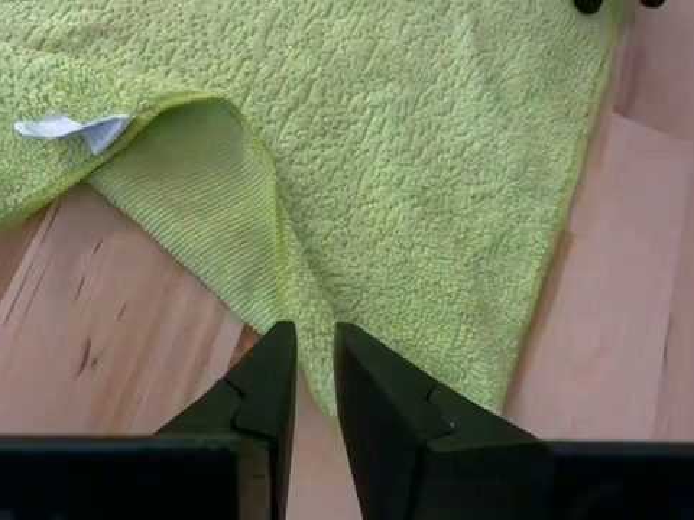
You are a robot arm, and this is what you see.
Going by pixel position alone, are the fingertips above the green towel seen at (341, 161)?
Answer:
no
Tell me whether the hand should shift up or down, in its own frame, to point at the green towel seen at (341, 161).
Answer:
up
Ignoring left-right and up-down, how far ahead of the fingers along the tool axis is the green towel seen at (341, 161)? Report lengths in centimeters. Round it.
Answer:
10 centimeters
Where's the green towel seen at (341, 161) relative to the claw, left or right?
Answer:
right
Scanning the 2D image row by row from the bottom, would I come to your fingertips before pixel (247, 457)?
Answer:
no
